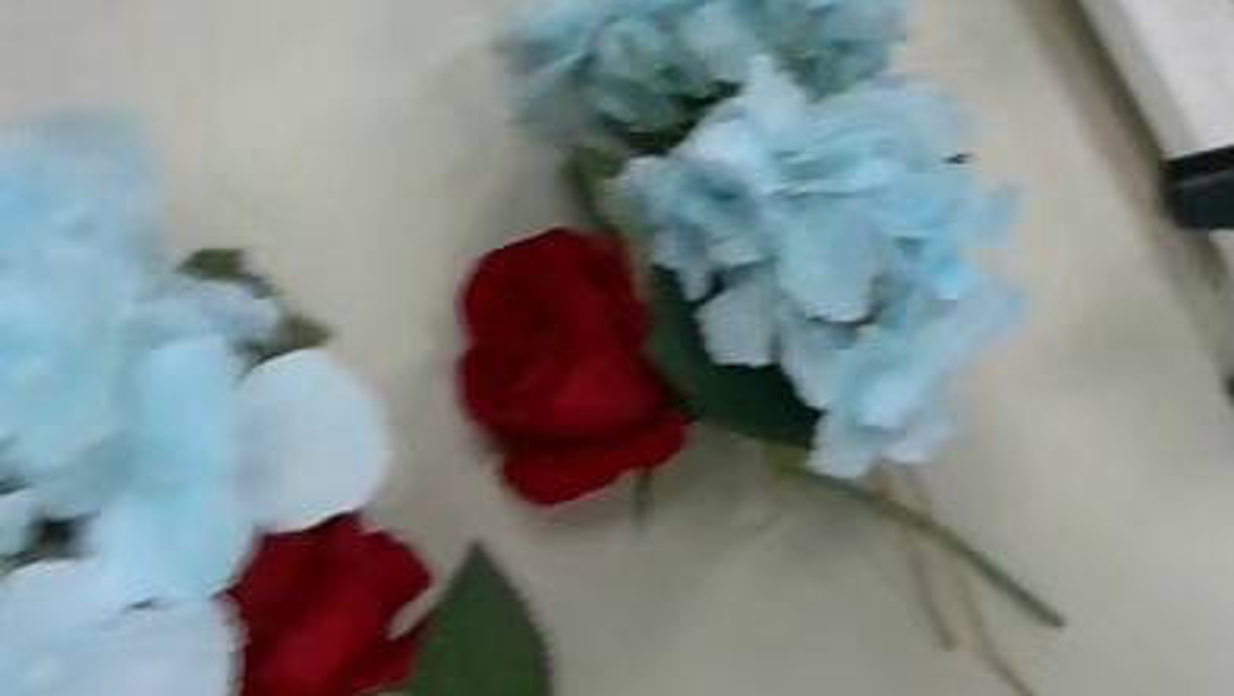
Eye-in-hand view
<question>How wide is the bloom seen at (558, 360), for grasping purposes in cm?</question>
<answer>roughly 6.2 cm</answer>
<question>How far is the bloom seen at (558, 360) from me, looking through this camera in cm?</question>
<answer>It's 35.7 cm away.</answer>
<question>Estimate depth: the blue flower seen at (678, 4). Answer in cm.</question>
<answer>It's roughly 41.0 cm from the lens.</answer>
